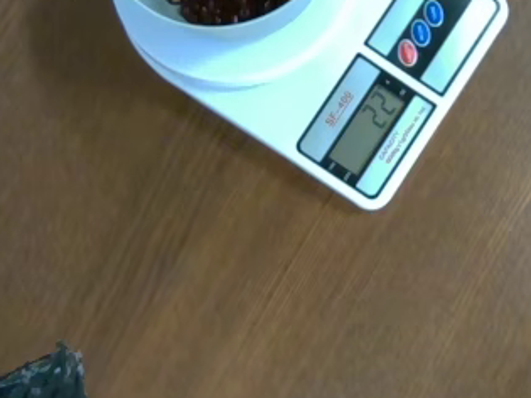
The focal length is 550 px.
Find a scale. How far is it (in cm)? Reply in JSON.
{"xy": [339, 86], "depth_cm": 31.9}
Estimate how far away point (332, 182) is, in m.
0.32
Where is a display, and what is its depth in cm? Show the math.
Location: (381, 107)
Endpoints: (342, 166), (391, 93)
Apparent size = sqrt((391 - 342)^2 + (166 - 93)^2) = 88 px
Actual size: about 5.1 cm
Depth = focal length * actual size / apparent size = 550 * 5.1 / 88 = 31.9 cm
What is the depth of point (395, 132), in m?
0.32
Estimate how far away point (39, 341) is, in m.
0.33
